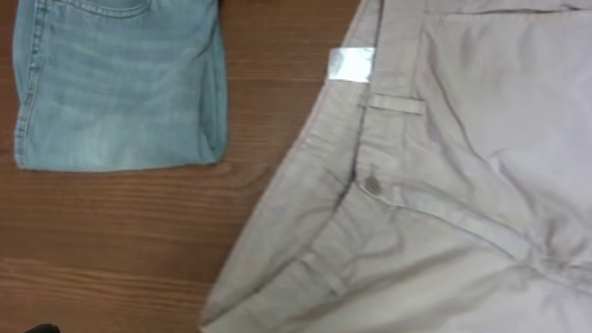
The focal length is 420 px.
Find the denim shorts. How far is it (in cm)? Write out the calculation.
Position in the image: (121, 82)
Edges: (14, 68), (224, 68)
Apparent span = 224 - 14 = 210 px
Real span ≈ 22.0 cm
Distance = focal length × real span / apparent span = 420 × 22.0 / 210 = 44.0 cm
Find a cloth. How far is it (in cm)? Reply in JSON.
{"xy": [469, 213], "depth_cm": 40.0}
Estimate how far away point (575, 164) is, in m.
0.391
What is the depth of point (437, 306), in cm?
39.7
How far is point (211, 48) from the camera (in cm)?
43.0
